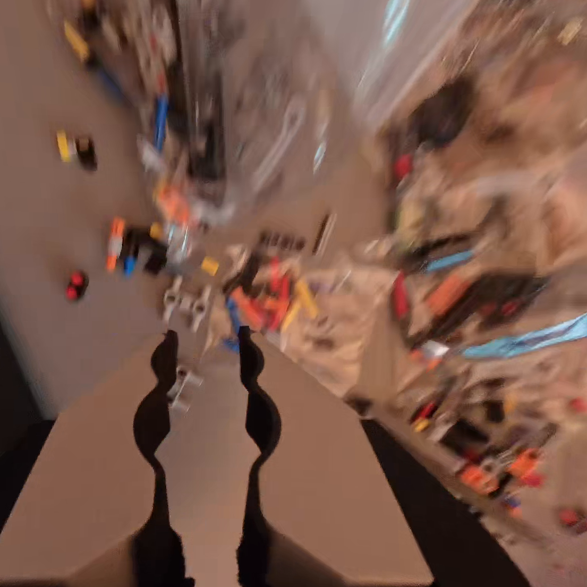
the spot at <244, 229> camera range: 24.0 centimetres
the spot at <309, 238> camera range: 24.8 centimetres
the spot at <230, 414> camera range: 23.0 centimetres
